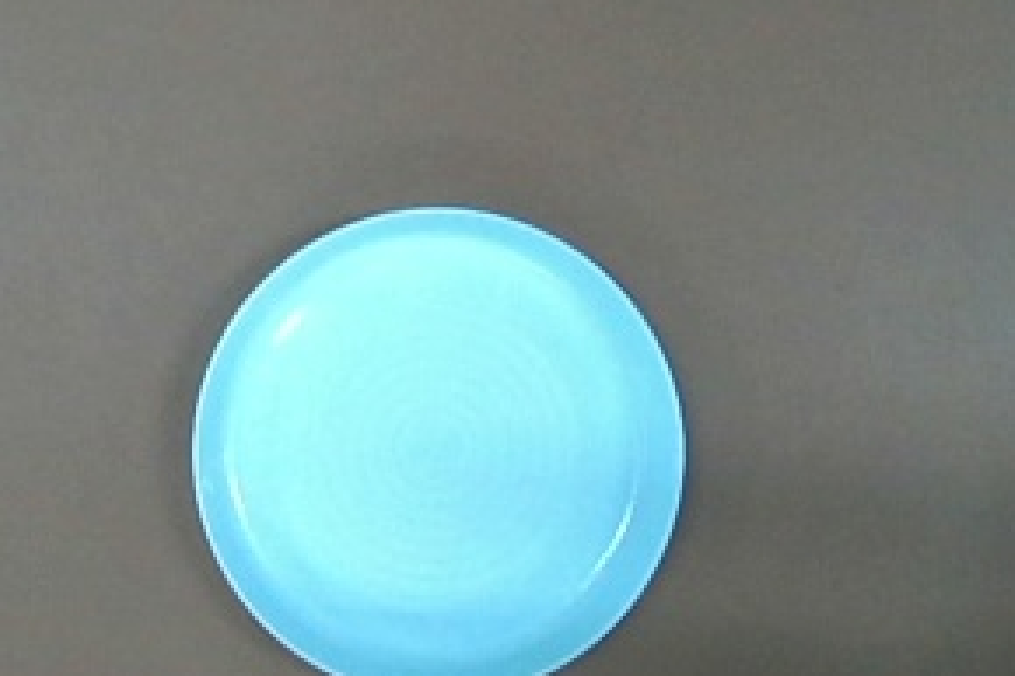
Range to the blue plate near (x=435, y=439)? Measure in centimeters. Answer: about 52.7 centimeters
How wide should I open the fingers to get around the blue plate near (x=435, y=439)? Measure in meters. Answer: about 0.186 meters
